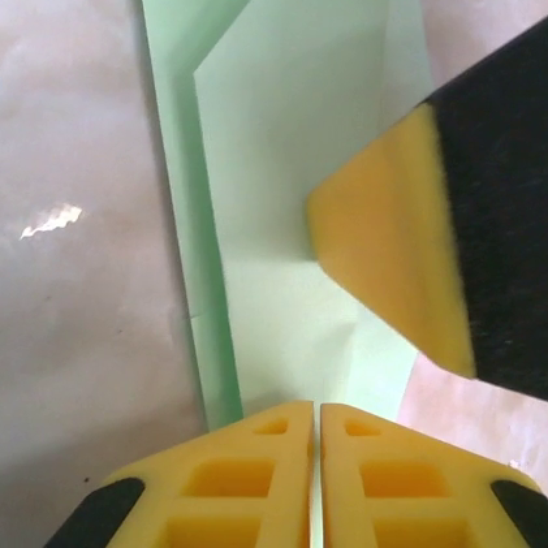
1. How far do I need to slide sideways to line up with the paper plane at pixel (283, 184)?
8 millimetres left
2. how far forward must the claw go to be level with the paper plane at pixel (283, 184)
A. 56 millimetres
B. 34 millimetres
B.
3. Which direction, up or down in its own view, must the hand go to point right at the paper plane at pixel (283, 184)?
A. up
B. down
A.
